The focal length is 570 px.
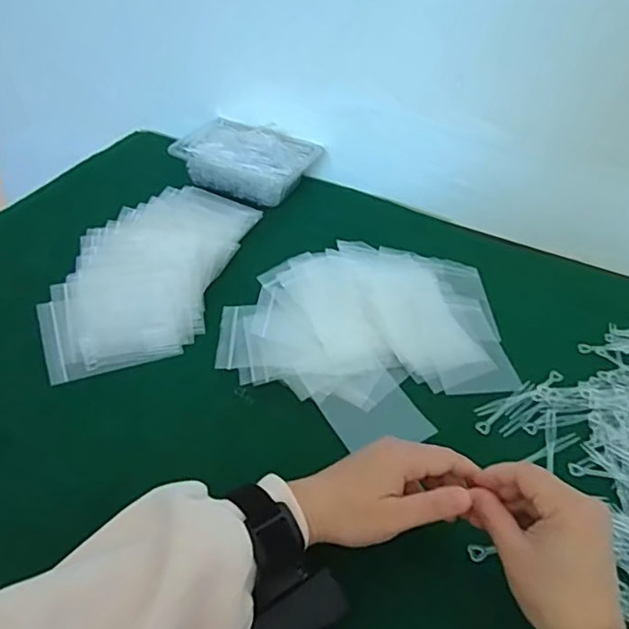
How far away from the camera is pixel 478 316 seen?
61.3 cm

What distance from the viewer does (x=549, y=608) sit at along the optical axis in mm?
342

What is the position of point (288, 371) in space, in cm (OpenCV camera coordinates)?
(-2.4, 5.2, 52.5)

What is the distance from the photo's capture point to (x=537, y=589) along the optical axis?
1.145 ft

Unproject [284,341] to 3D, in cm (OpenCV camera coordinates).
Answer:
(-2.9, 2.5, 54.5)

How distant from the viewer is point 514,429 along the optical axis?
20.47 inches

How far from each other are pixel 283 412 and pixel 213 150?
0.393 metres

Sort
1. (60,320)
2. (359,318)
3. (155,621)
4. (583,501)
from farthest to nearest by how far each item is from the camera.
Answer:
(359,318)
(60,320)
(583,501)
(155,621)

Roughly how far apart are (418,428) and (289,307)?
0.562 feet

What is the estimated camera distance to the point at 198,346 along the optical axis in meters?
0.553

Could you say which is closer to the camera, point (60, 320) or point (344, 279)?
point (60, 320)

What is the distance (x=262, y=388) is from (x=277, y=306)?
9.0 cm

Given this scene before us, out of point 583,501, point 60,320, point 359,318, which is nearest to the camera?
point 583,501

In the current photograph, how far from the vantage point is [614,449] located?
50.3 cm

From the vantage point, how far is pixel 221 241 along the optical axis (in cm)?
65.3

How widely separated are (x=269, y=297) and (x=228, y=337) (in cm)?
6.1

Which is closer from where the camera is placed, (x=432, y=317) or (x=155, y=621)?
(x=155, y=621)

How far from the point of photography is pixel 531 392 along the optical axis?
1.806 feet

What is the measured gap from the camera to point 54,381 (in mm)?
504

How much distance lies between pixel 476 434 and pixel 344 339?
0.148m

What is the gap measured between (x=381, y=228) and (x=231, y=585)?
49.8 cm

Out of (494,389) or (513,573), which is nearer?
(513,573)

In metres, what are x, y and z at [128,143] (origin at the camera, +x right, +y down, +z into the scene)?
(-0.277, -0.256, 0.835)
